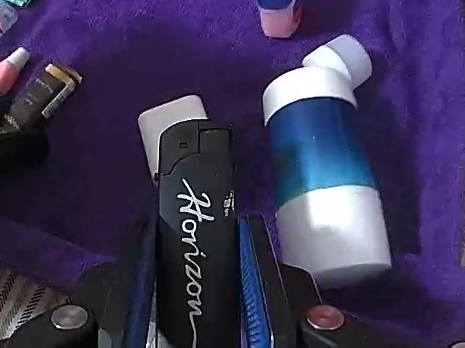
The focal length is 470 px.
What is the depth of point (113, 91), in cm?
22.7
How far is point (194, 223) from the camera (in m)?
0.118
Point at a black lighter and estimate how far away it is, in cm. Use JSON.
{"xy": [198, 228], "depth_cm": 11.7}
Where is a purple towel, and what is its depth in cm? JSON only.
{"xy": [148, 1], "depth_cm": 25.7}
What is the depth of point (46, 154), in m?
0.213
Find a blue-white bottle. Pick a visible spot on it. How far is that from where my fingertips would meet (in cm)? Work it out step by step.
Where the fingertips would meet: pixel (201, 238), depth ≈ 12.9 cm
Blue-white bottle: pixel (329, 207), depth ≈ 13.7 cm
Forward = object depth - fingertip depth = 13.7 - 12.9 = 0.8 cm
Right of the fingertips ≈ 3.9 cm
Down from the fingertips ≈ -0.6 cm
Total distance = √(forward² + right² + down²) = √(0.8² + 3.9² + (-0.6)²) = 4.0 cm
